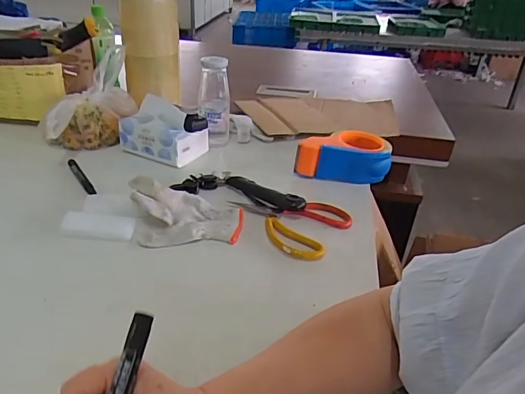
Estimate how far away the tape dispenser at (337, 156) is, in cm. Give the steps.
Endpoints: (297, 150), (391, 162)
Physical span ≈ 16.8 cm
Span in the image = sqrt((391 - 297)^2 + (162 - 150)^2) = 95 px
Focal length ≈ 440 px
Distance from the camera = focal length * physical span / span in the image = 440 * 16.8 / 95 = 77.8 cm
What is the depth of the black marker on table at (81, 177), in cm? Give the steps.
Endpoints: (68, 159), (93, 194)
Physical span ≈ 7.2 cm
Span in the image = sqrt((93 - 68)^2 + (194 - 159)^2) = 43 px
Distance from the camera = focal length * physical span / span in the image = 440 * 7.2 / 43 = 73.7 cm
